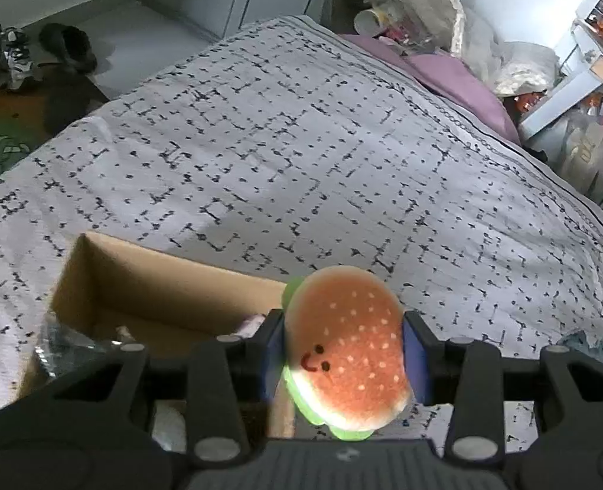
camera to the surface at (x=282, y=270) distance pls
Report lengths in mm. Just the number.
403
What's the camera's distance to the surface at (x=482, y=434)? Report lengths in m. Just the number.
0.063
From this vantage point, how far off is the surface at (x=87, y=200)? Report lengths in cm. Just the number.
37.7
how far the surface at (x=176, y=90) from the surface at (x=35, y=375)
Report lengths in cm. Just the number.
38.0
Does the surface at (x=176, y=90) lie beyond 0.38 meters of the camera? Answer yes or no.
yes
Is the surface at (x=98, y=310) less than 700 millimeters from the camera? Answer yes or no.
yes
